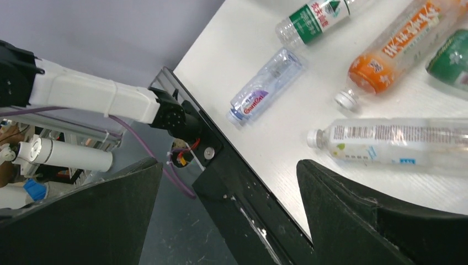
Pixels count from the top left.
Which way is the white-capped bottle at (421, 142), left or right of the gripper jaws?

Horizontally, the white-capped bottle at (421, 142) is offset from the gripper to the right.

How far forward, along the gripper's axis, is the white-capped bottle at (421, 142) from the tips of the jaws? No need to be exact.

To be level with the white-capped bottle at (421, 142), the gripper must still advance 9 centimetres.

